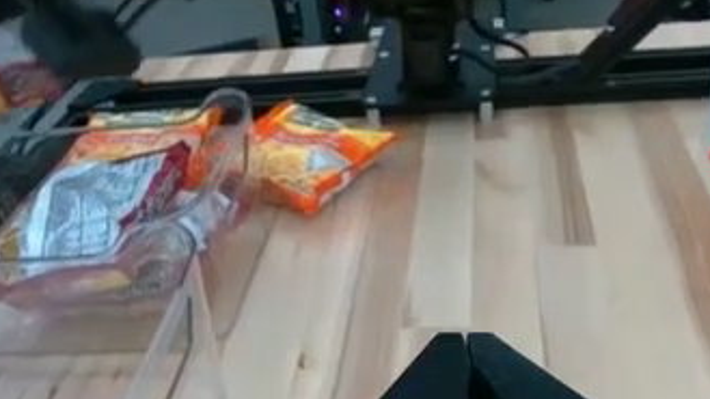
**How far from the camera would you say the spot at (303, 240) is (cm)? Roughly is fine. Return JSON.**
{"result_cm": 55}

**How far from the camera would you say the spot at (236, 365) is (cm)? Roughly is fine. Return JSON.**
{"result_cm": 44}

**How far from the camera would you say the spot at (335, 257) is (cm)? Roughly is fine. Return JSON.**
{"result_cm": 52}

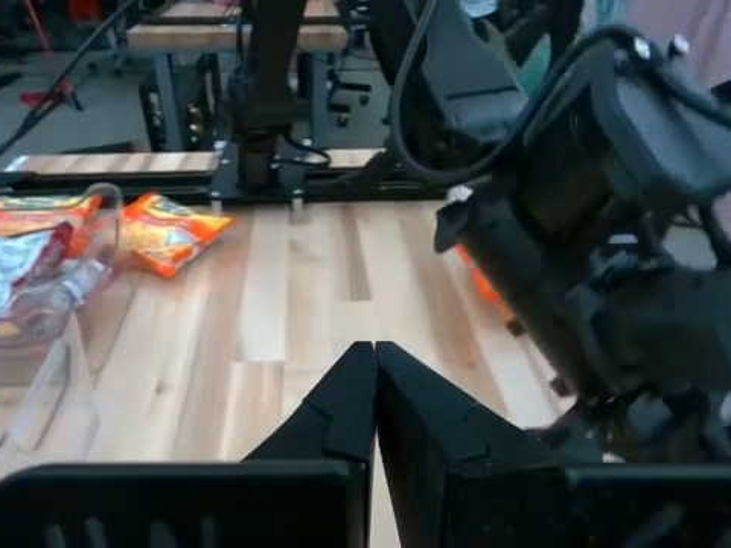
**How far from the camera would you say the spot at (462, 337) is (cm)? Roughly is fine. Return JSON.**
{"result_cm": 48}

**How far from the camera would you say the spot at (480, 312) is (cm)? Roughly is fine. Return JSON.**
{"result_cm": 51}

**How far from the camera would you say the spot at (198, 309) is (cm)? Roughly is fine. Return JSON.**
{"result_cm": 49}

